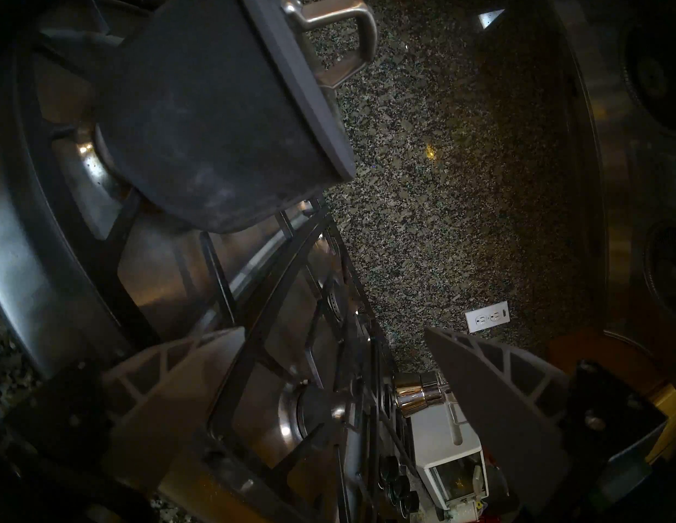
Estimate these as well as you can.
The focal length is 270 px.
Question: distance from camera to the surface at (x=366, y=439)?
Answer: Approximately 0.367 m.

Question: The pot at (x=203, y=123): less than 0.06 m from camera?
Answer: No.

